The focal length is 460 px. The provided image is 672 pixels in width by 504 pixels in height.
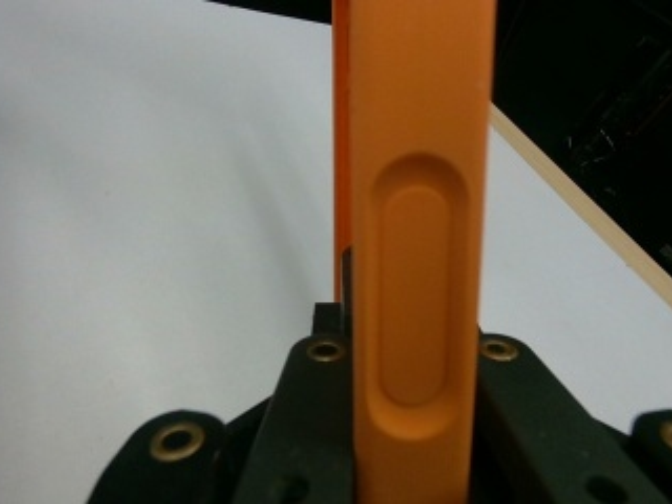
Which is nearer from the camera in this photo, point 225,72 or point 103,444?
point 103,444

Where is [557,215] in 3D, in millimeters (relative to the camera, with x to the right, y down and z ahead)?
(205, -34, 414)

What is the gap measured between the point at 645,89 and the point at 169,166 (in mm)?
1995

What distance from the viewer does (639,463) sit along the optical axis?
56 mm

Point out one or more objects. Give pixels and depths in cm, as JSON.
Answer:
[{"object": "case", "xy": [412, 158], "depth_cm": 4.5}]

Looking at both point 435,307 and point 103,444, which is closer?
point 435,307

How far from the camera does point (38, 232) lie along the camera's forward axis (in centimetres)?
22.4

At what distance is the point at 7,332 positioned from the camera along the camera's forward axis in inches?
7.41

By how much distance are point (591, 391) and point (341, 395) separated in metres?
0.27

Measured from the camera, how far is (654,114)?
1.72m

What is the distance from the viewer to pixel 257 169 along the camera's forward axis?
1.029 ft

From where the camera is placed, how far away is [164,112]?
0.32m

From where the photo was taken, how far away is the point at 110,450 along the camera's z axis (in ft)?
0.56

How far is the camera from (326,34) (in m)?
0.51

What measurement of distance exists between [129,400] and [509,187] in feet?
1.17

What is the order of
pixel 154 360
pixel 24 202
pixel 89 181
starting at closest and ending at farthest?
pixel 154 360 < pixel 24 202 < pixel 89 181

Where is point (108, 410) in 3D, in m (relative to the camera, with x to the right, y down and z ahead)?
(-0.090, 0.063, 0.181)

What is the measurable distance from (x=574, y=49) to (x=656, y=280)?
1.21 m
